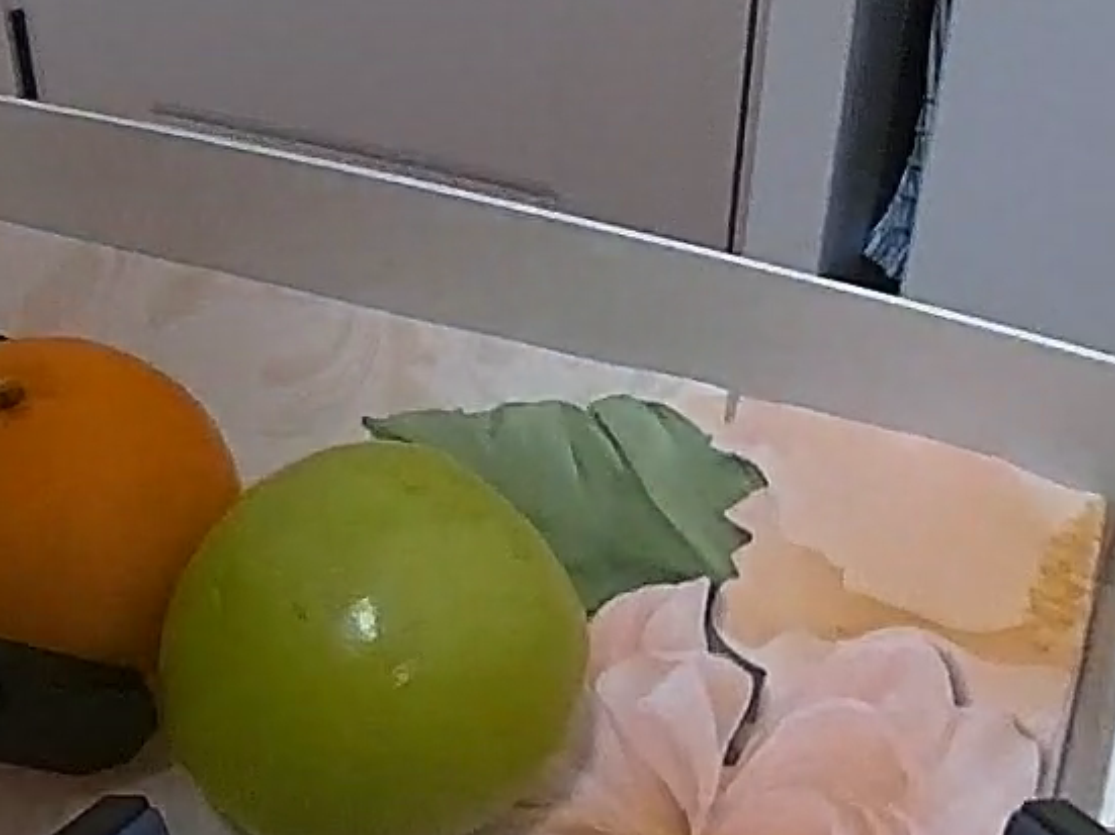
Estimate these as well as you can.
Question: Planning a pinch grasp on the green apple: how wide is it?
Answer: 5.4 cm

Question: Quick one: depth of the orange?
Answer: 19.4 cm

